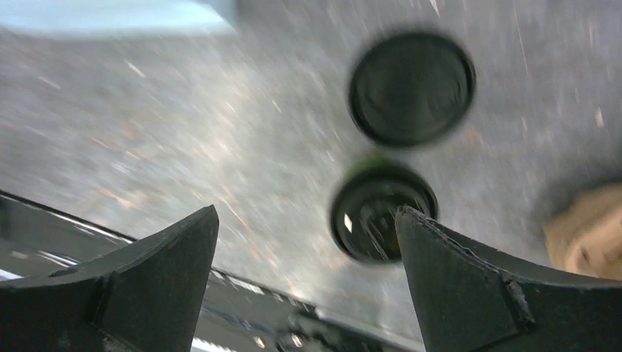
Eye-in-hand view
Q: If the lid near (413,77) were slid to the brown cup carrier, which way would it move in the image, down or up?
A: Down
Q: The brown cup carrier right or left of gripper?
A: Right
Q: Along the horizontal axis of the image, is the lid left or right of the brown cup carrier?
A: Left
